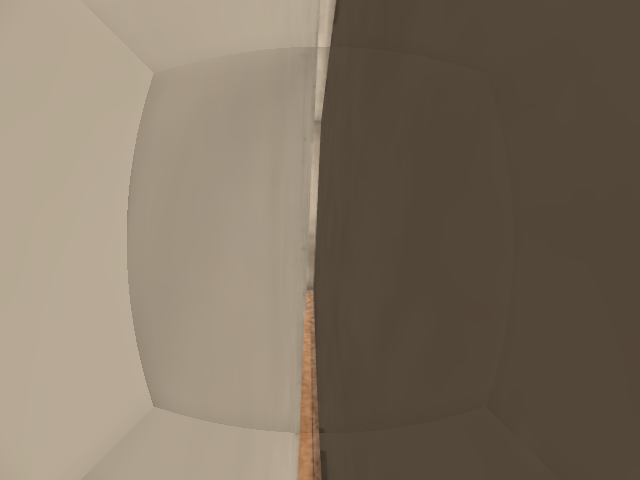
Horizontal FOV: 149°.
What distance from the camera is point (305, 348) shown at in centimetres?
226.9

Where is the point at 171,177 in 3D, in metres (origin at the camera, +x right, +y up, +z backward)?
(-0.027, 0.011, -0.038)

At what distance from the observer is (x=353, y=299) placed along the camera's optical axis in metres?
0.49

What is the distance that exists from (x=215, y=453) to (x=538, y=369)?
0.12m

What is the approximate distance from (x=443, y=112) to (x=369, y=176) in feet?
0.81

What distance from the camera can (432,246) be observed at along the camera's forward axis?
0.18 metres

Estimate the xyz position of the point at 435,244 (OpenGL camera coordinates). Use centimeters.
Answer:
(8.7, -0.3, -17.2)

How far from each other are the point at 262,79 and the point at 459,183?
0.427 feet

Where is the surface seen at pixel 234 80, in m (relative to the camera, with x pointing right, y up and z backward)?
(-0.026, 0.049, -0.062)

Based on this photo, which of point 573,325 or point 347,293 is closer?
point 573,325

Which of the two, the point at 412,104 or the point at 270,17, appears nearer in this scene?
the point at 270,17

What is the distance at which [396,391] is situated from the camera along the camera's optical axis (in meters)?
0.21

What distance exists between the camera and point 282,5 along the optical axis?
10.4 centimetres

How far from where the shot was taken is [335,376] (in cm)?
68.2

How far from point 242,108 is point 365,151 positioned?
38.9 cm

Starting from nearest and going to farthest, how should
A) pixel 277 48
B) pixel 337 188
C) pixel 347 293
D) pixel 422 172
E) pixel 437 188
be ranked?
pixel 277 48, pixel 437 188, pixel 422 172, pixel 347 293, pixel 337 188

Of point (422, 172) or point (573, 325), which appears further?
point (422, 172)

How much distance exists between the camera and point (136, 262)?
2.9 cm

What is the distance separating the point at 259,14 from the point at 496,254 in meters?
0.16

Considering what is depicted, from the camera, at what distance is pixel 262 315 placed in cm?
13.6

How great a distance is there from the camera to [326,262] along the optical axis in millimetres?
1319

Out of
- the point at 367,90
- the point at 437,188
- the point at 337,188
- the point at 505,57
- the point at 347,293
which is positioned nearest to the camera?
the point at 505,57

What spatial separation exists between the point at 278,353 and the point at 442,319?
0.491ft
